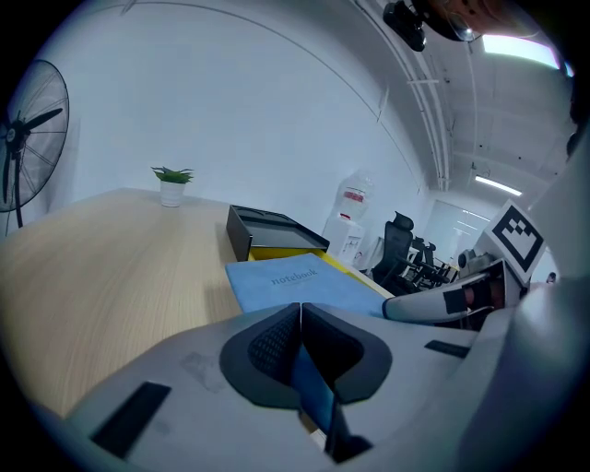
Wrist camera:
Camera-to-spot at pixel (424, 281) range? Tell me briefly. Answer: It's roughly 8.0 ft from the lens.
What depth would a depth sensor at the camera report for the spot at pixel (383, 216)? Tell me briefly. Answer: About 6.5 ft.
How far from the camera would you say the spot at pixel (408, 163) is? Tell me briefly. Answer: Somewhere near 6.3 ft.
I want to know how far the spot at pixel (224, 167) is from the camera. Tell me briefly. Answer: Close to 2.4 ft.
